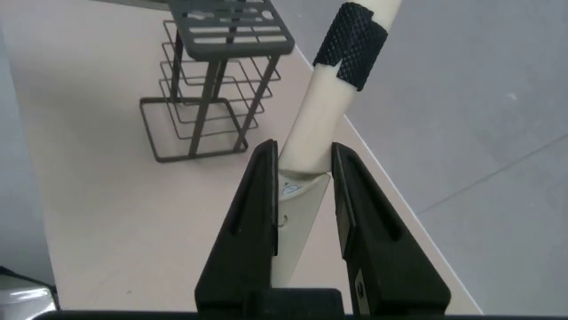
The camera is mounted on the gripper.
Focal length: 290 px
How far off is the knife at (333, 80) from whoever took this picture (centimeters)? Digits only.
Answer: 10.0
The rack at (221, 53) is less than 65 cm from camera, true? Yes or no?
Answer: yes
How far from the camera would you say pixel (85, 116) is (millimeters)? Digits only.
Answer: 413
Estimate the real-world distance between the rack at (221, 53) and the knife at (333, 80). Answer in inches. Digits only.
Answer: 9.6
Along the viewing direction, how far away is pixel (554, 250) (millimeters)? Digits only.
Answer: 420
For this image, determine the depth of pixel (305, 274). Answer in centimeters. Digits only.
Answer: 44.1
